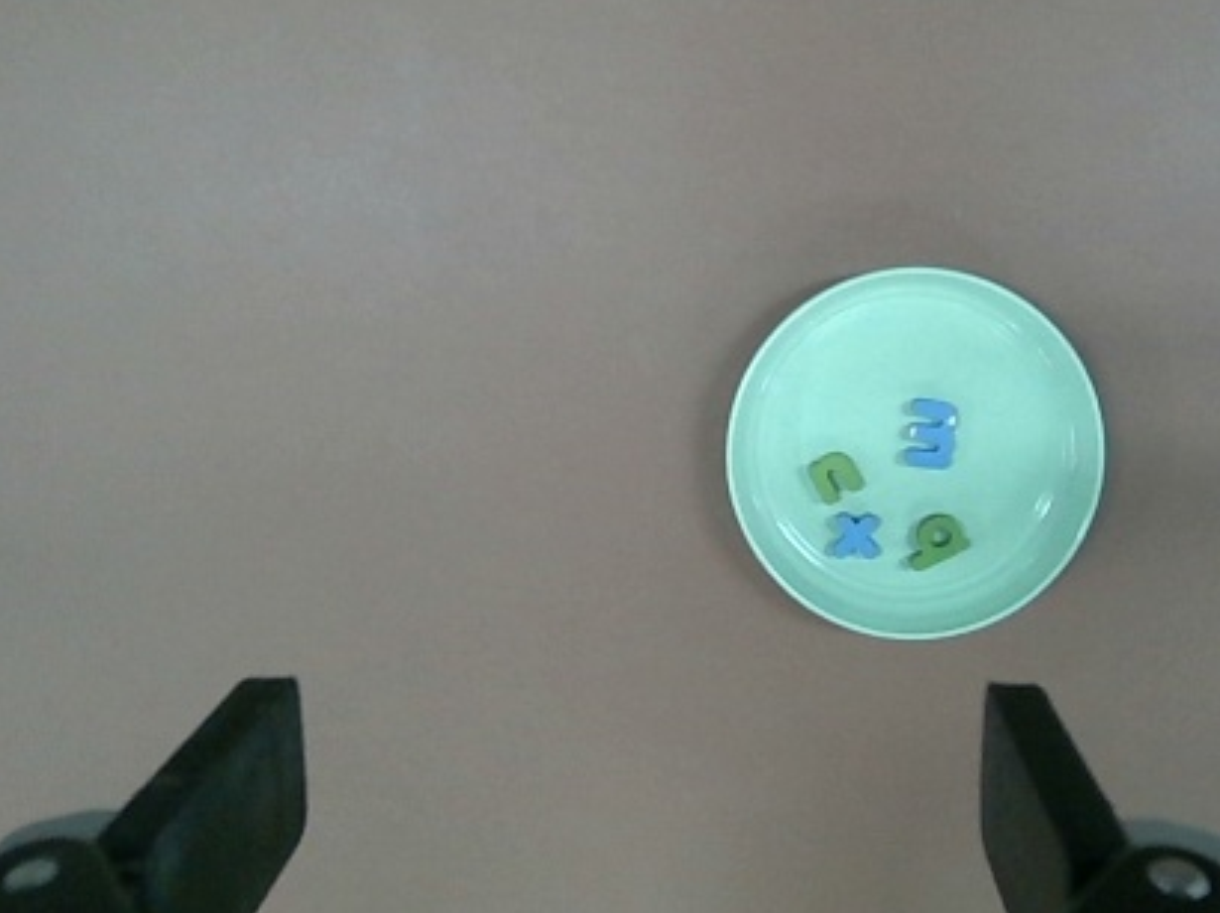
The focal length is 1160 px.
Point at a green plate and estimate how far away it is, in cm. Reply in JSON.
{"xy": [915, 447], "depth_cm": 63.2}
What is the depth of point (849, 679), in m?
0.647
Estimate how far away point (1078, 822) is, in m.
0.116
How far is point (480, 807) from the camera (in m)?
0.655
